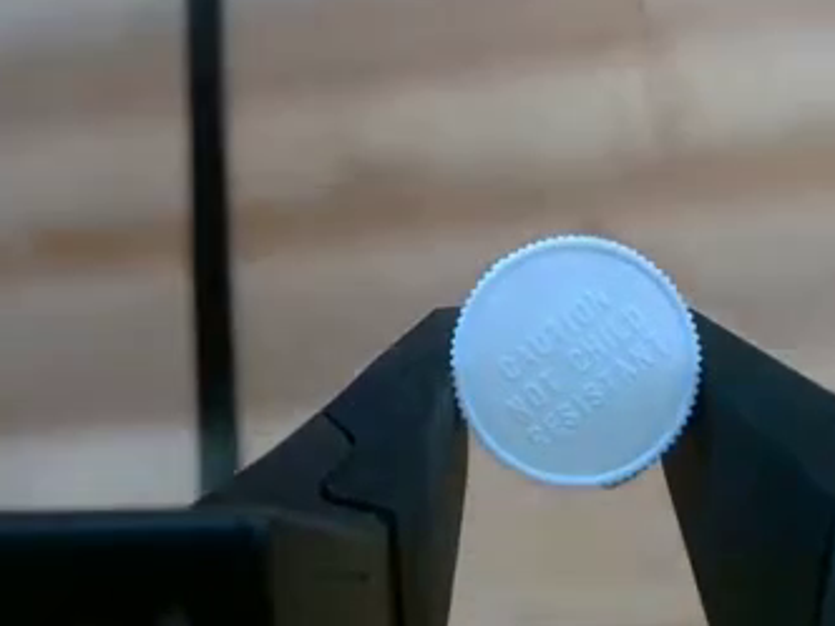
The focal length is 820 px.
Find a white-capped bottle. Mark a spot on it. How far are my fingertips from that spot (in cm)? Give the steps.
Where the fingertips would meet: pixel (570, 337), depth ~ 10.9 cm
White-capped bottle: pixel (574, 363), depth ~ 8.3 cm
Ahead = object depth - fingertip depth = 8.3 - 10.9 = -2.6 cm
Right of the fingertips ~ -0.2 cm
Down from the fingertips ~ -0.2 cm
Distance = sqrt(ahead**2 + right**2 + down**2) = sqrt((-2.6)**2 + (-0.2)**2 + (-0.2)**2) = 2.6 cm
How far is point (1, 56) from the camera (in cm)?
24.6
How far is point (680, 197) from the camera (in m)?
0.222
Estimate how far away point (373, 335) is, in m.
0.223
